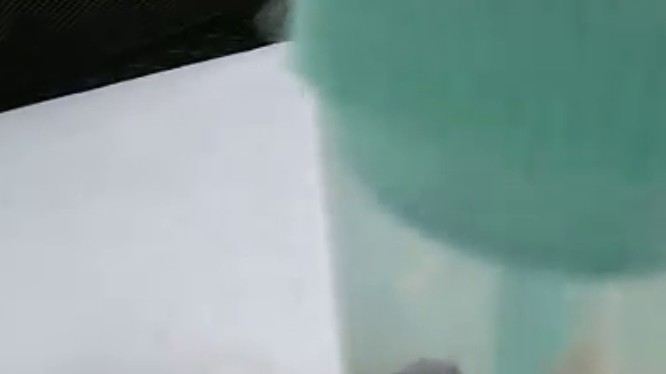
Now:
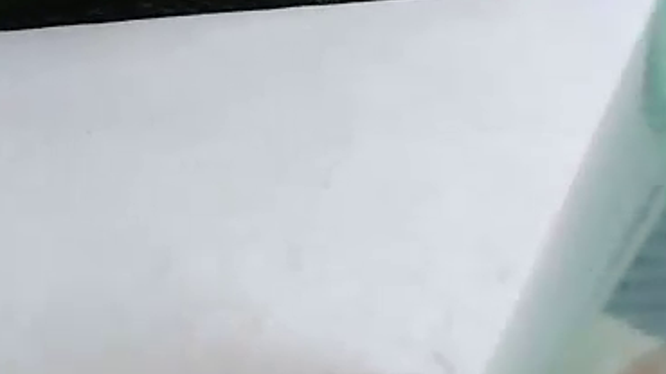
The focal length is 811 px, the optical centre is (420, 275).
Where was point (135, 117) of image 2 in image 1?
[125, 181]
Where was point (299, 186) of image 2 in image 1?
[294, 225]
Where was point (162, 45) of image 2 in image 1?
[145, 105]
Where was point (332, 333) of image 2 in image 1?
[342, 372]
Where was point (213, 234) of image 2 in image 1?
[212, 288]
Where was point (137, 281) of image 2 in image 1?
[142, 347]
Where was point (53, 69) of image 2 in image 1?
[40, 146]
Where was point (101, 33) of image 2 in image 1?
[84, 102]
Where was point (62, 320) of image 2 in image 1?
out of view
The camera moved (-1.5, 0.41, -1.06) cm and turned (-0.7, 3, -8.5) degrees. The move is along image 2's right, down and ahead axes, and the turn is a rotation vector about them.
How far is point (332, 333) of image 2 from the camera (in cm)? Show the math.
Match in image 1: (342, 372)
Lens distortion: small
Corrected for the turn = (342, 372) rotated by (0.7, -3, 8.5) degrees = (286, 347)
Disparity in x = 286 − 332 = -46 px
Pixels from centre = 286 − 420 = -134 px
Depth = (focal length × move right − pixels from centre × move ahead) / disparity = (811 × (-1.5) − (-134) × (-1.06)) / (-46) = (-1216.5 − 142.04) / (-46) = -1358.54 / (-46) = 29.5 cm
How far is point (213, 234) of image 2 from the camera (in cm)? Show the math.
Match in image 1: (212, 288)
Lens distortion: small
Corrected for the turn = (212, 288) rotated by (0.7, -3, 8.5) degrees = (167, 244)
Disparity in x = 167 − 213 = -46 px
Pixels from centre = 167 − 420 = -253 px
Depth = (focal length × move right − pixels from centre × move ahead) / disparity = (811 × (-1.5) − (-253) × (-1.06)) / (-46) = (-1216.5 − 268.18) / (-46) = -1484.68 / (-46) = 32.3 cm
